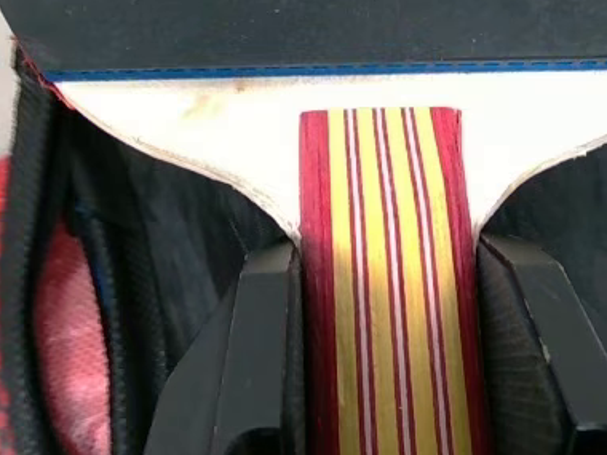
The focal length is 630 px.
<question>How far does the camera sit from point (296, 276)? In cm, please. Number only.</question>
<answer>8.3</answer>
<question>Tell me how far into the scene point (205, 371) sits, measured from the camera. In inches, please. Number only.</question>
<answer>2.7</answer>
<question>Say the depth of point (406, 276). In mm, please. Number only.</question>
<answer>82</answer>
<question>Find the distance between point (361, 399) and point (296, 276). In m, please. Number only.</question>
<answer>0.018</answer>
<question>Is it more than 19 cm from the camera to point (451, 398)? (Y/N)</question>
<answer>N</answer>
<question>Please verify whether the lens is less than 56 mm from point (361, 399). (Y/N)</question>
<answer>N</answer>
